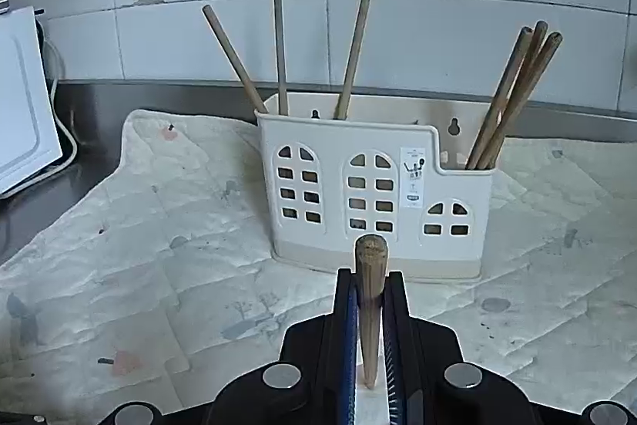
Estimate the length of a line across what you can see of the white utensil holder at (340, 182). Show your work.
Real span ≈ 18.4 cm
Edges: (266, 180), (490, 193)
Span in pixels = √((490 − 266)² + (193 − 180)²) = 224 px
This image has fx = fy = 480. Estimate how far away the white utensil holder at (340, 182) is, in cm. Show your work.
Distance from the camera = focal length × real span ÷ span in pixels = 480 × 18.4 ÷ 224 = 39.4 cm
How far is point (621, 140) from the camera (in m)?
0.45
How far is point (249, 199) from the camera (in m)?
0.53
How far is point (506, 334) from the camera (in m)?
0.33
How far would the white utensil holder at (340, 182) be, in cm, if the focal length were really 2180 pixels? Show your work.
Distance from the camera = focal length × real span ÷ span in pixels = 2180 × 18.4 ÷ 224 = 179.1 cm
